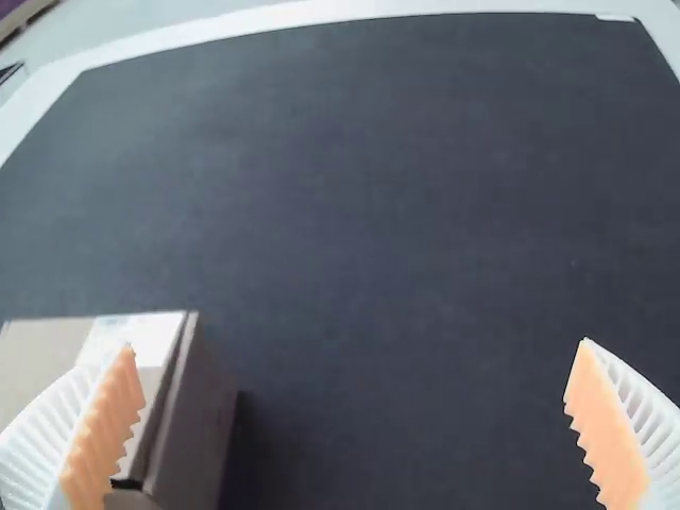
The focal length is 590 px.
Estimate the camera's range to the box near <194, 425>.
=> 327mm
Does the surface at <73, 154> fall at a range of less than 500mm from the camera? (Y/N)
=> N
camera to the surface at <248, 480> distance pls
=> 360mm
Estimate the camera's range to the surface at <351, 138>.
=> 614mm
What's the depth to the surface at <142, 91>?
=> 830mm
